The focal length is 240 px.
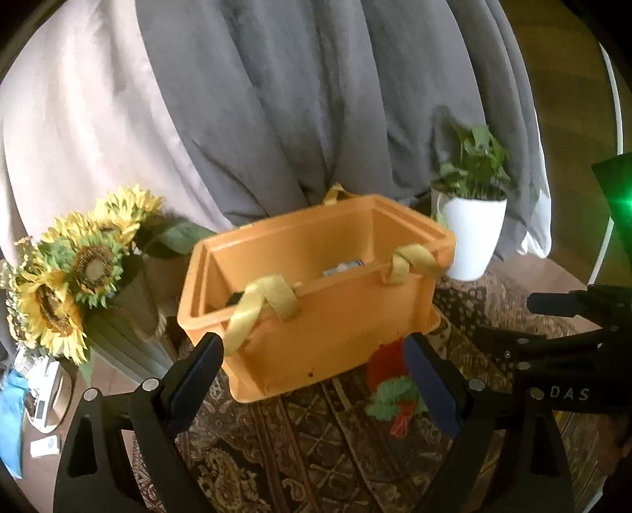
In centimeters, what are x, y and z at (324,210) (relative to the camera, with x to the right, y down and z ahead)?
(1.6, -8.7, 35.9)

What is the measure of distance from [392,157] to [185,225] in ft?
1.345

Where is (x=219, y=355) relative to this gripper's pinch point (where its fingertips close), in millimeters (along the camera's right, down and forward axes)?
(-44, 6, -27)

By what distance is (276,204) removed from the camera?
37.8cm

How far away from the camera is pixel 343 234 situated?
0.382 meters

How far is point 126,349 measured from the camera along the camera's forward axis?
0.736ft

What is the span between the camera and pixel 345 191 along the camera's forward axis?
36.1 centimetres

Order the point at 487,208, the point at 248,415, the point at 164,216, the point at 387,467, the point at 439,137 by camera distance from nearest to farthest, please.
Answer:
the point at 387,467
the point at 248,415
the point at 487,208
the point at 164,216
the point at 439,137

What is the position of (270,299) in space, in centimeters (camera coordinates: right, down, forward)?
(-3.3, 2.4, 18.4)

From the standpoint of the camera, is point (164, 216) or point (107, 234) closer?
point (107, 234)

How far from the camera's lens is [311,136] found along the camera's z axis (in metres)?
0.340

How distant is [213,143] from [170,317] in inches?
12.89

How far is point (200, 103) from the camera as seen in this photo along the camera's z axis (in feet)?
0.846

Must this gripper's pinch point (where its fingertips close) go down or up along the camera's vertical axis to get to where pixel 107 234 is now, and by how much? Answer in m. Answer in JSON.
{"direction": "up", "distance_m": 0.067}

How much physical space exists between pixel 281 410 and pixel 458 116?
52.1cm

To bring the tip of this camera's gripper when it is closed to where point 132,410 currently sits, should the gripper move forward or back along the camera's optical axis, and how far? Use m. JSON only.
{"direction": "back", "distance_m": 0.079}

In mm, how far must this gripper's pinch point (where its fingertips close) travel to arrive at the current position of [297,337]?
110

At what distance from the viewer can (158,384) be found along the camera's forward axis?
2.66 inches

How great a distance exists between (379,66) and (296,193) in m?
0.295

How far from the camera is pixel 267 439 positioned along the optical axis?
0.699 feet

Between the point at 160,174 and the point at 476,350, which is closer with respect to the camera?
the point at 476,350

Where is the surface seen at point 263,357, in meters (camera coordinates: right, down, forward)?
(-0.052, 0.093, 0.236)

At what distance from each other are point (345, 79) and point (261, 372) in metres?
0.395

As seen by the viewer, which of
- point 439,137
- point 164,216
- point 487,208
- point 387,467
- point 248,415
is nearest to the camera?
point 387,467

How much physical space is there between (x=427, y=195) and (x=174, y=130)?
0.525 m

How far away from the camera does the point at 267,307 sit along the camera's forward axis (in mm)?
187
